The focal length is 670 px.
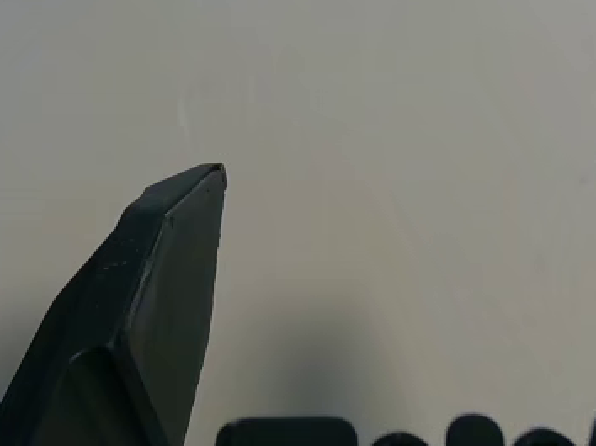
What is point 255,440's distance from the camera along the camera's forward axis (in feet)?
0.222

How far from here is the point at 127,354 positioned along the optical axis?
83mm

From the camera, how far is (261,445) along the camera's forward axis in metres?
0.067

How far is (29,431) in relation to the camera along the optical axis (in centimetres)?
7.4

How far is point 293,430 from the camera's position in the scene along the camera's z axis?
0.222 feet
